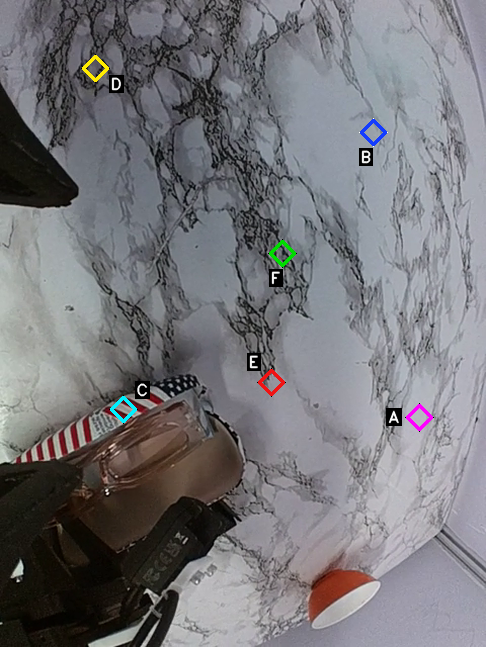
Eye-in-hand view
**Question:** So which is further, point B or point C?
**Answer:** Point B.

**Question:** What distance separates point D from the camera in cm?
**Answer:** 14.2 centimetres.

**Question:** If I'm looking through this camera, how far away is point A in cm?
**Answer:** 34.3 centimetres.

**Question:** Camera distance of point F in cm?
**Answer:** 21.9 centimetres.

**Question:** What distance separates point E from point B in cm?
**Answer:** 20.5 centimetres.

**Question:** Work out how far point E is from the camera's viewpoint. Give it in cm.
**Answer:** 24.8 centimetres.

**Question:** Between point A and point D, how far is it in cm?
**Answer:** 42.8 centimetres.

